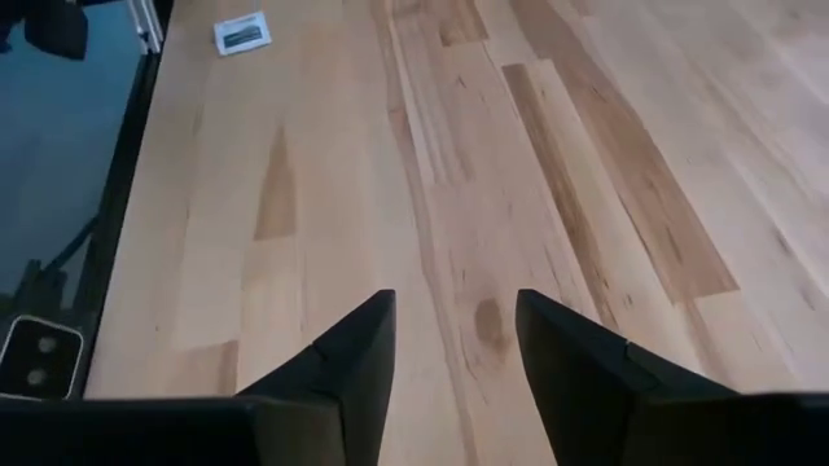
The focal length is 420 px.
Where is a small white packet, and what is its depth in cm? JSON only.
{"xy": [242, 34], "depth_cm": 41.3}
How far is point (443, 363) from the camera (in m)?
0.242
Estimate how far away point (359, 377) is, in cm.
6.7
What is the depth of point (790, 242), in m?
0.260
